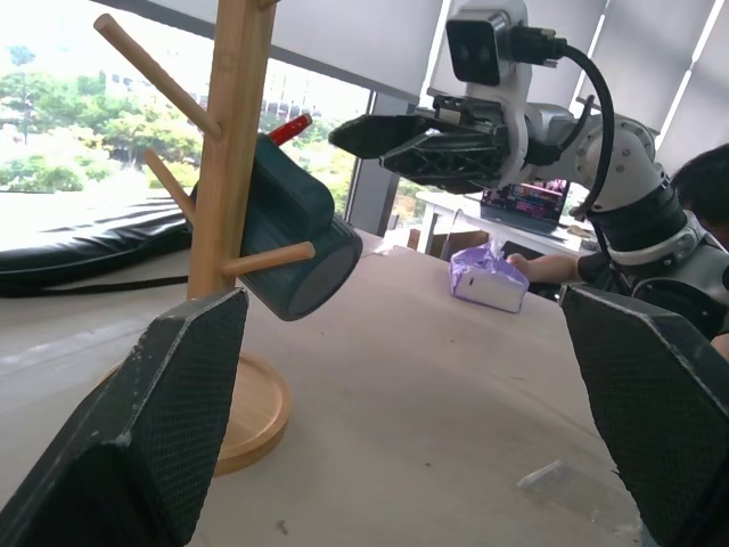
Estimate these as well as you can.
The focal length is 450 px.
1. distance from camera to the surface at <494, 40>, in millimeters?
285mm
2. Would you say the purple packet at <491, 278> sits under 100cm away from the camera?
yes
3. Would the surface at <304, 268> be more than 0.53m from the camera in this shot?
no
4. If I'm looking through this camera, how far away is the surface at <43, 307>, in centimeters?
37.3cm
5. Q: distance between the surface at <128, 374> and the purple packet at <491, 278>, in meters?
0.593m
